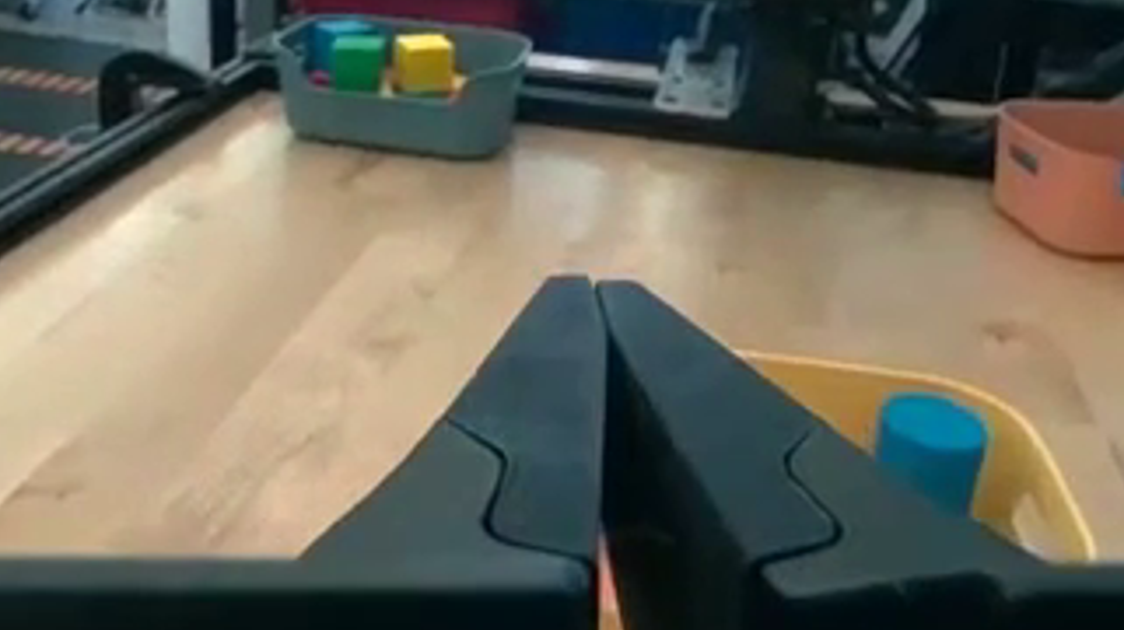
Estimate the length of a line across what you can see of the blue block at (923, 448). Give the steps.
Physical size ≈ 2.8 cm
Opposite edges: (881, 437), (983, 464)
Apparent size = √((983 − 881)² + (464 − 437)²) = 106 px
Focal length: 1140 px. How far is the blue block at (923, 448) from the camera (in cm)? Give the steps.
Distance from the camera = focal length × physical size / apparent size = 1140 × 2.8 / 106 = 30.1 cm
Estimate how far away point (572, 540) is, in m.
0.061
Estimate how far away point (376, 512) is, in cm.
6.4
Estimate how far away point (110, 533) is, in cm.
35.5
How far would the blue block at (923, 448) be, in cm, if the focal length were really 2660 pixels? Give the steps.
Distance from the camera = focal length × physical size / apparent size = 2660 × 2.8 / 106 = 70.3 cm
